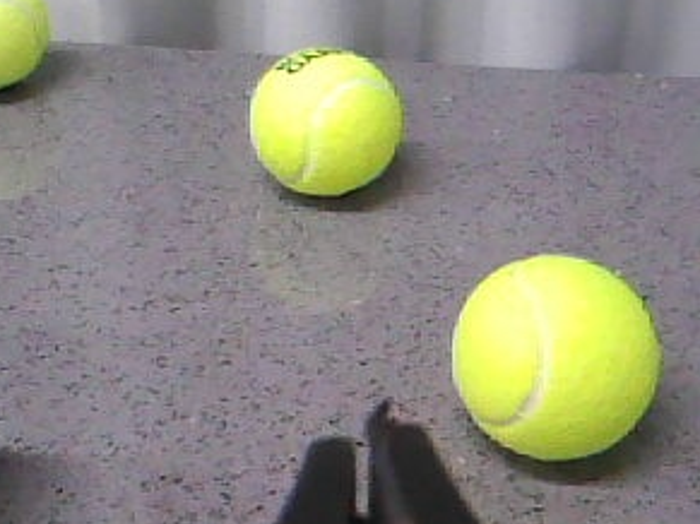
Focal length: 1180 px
### Ranking the surface at 87,42 and the surface at 244,268 by distance from the camera, which comes out farther?
The surface at 87,42

### The surface at 25,448 is how far from the camera in metres?
0.399 metres

### Checking: how far is the surface at 547,68 from my camera right now in metres?
0.671 metres

